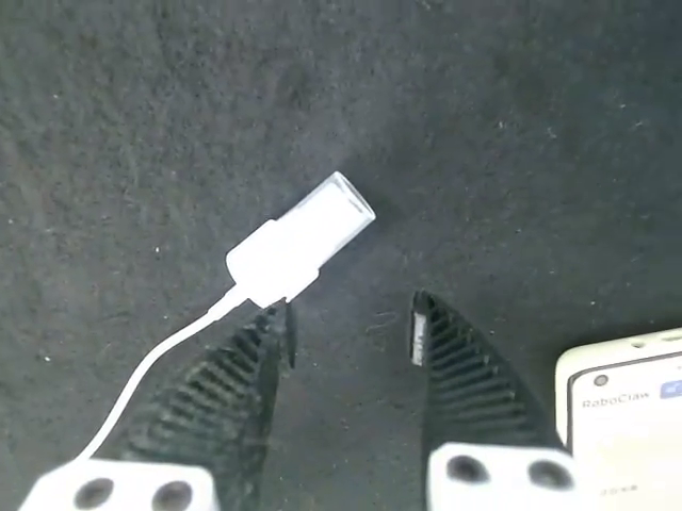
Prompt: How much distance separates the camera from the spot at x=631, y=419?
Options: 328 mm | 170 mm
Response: 170 mm

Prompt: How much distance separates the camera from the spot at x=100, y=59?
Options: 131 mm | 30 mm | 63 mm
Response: 131 mm

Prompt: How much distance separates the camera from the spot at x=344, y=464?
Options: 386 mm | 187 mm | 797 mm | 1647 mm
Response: 187 mm

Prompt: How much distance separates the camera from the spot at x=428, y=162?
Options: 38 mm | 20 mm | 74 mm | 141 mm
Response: 141 mm

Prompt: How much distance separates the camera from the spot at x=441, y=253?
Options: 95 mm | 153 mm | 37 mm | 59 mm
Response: 153 mm

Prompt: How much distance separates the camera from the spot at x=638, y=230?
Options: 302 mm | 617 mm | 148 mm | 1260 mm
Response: 148 mm

